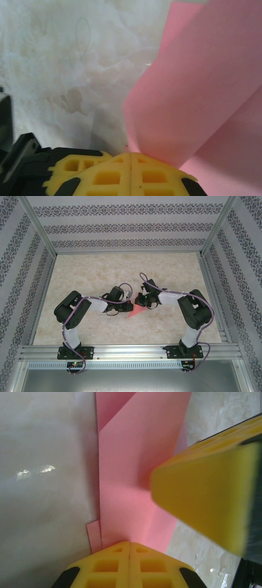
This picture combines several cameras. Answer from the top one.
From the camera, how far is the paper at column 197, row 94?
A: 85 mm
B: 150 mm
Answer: A
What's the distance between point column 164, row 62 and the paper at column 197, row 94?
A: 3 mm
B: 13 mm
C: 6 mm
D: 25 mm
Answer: D
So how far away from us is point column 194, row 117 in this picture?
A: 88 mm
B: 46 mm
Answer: A
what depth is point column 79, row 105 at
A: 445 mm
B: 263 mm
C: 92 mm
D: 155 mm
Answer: D
